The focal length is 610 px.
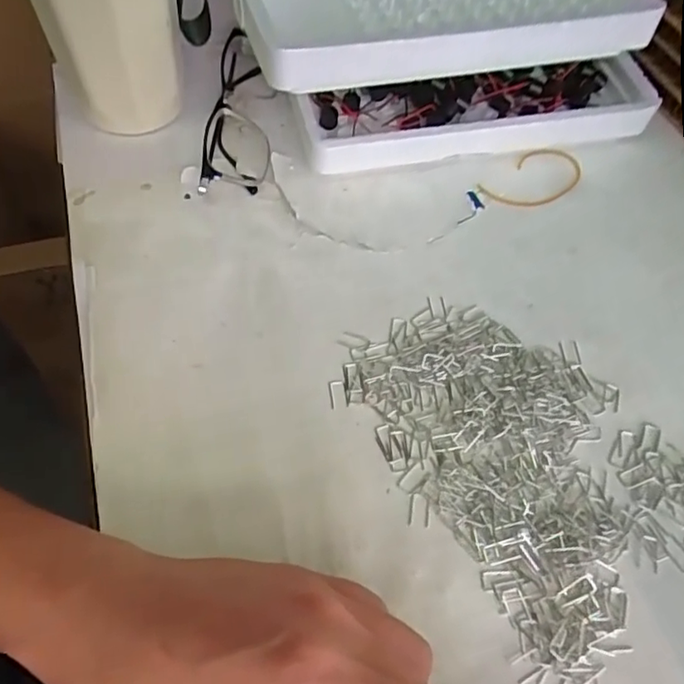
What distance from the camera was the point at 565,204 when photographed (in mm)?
389

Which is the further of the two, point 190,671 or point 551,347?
point 551,347

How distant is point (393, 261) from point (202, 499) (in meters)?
0.170

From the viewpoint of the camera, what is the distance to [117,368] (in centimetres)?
30.9

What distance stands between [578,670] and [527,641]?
2.1 cm

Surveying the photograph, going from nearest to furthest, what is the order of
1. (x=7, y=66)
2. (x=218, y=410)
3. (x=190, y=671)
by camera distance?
(x=190, y=671) → (x=218, y=410) → (x=7, y=66)

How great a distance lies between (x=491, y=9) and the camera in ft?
1.215

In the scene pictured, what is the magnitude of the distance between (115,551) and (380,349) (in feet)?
0.524

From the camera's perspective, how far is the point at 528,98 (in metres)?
0.406

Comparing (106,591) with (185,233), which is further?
(185,233)

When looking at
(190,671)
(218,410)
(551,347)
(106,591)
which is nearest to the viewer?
(190,671)

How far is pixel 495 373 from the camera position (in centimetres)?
31.6

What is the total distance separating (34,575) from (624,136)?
1.403 feet

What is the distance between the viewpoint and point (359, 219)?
36.7cm

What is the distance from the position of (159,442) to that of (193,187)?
0.163 meters

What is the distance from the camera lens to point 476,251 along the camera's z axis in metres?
0.367

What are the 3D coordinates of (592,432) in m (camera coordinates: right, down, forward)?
(0.124, 0.044, 0.302)

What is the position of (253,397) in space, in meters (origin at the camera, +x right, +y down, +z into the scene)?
(-0.044, 0.027, 0.304)

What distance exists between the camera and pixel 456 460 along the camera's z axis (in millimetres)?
291

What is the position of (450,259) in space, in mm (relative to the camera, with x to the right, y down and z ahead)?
(64, -49, 361)

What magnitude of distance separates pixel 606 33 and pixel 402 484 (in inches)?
11.35

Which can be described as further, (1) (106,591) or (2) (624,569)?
(2) (624,569)

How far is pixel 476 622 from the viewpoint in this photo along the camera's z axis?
25.5cm
